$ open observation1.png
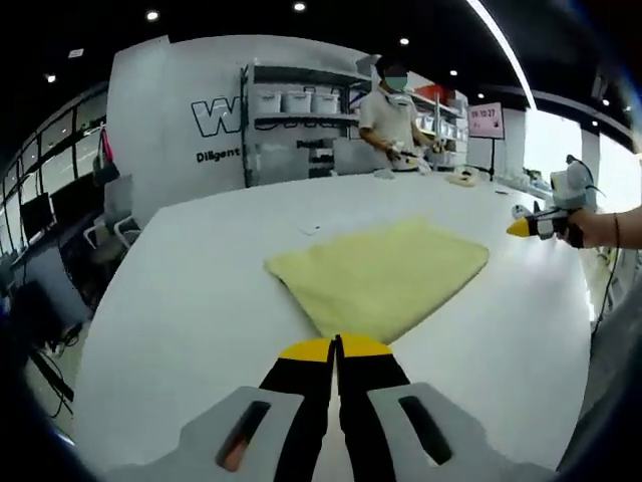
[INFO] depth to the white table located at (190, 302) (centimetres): 24
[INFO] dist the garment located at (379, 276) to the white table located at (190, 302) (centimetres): 27
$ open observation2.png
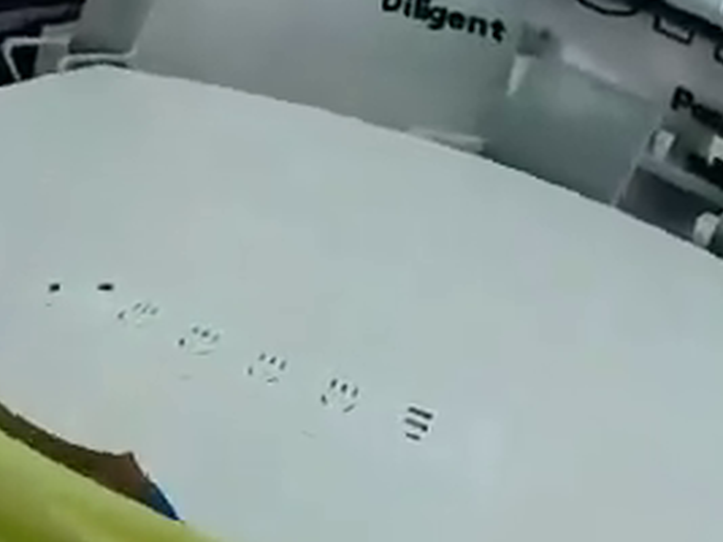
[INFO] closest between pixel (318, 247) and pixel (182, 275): pixel (182, 275)
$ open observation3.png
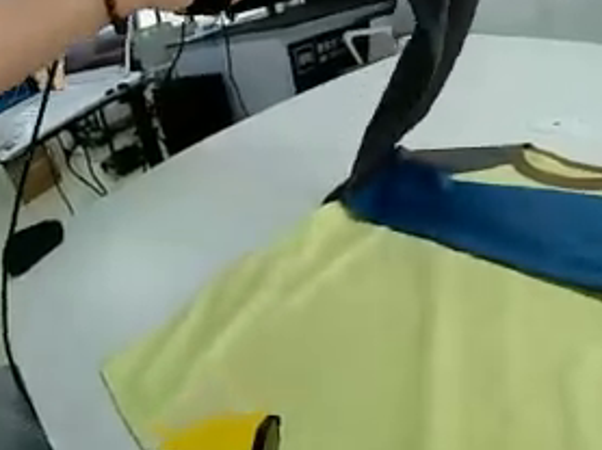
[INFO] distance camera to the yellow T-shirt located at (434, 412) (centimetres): 21
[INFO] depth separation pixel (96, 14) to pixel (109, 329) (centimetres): 12
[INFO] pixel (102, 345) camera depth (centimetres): 33
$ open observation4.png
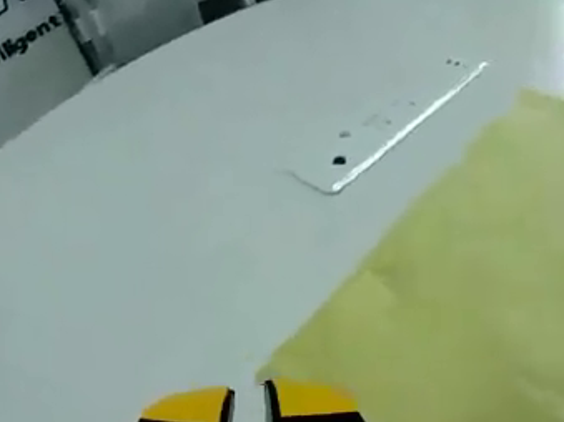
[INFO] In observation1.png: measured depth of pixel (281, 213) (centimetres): 56
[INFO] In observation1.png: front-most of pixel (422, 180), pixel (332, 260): pixel (332, 260)
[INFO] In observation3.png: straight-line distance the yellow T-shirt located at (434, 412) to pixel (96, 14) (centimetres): 28
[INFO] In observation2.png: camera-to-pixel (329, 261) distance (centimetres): 41
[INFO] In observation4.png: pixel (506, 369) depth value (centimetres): 13
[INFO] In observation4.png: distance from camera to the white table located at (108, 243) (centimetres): 25
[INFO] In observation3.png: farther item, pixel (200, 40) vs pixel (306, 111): pixel (200, 40)
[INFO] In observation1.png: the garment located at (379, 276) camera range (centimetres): 29
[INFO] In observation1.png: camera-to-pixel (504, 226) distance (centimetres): 48
